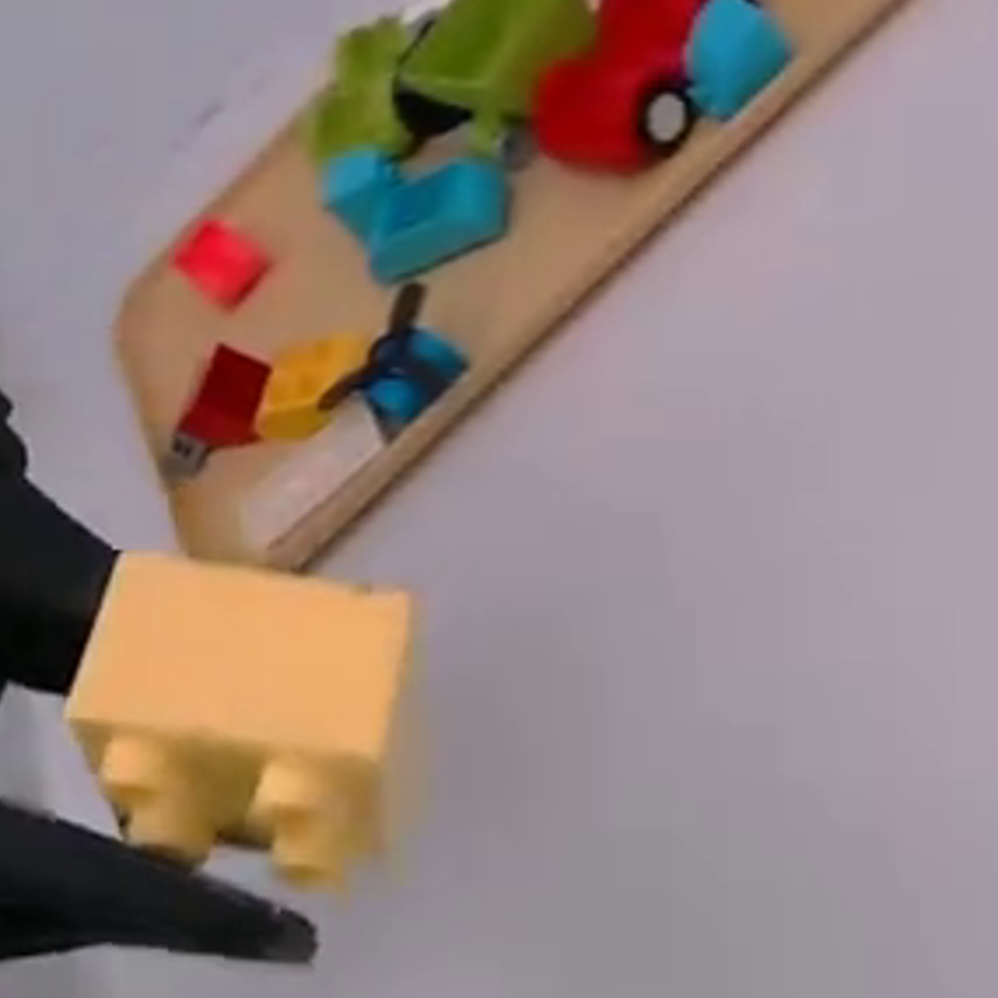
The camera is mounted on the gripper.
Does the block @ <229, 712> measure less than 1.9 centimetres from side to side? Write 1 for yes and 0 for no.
0
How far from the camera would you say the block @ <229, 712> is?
around 13.7 centimetres
